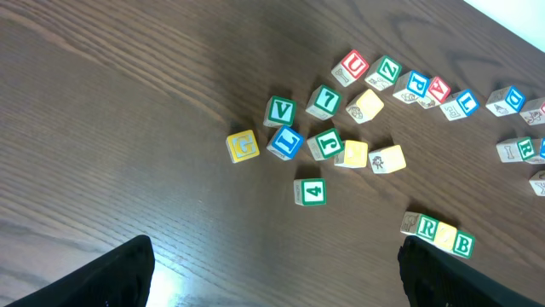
- Moving your eyes downward from the top of the picture, which do you hit first: the block located at (x=352, y=66) or the yellow cube located at (x=241, y=141)?
= the block
- Which would a vertical shutter slit moving right-to-left across the frame expose last, the block located at (x=352, y=66) or the yellow cube located at (x=241, y=141)?
= the yellow cube
- Which edge of the image, right or left, is the block located at (x=352, y=66) closer to than the gripper is?
= right
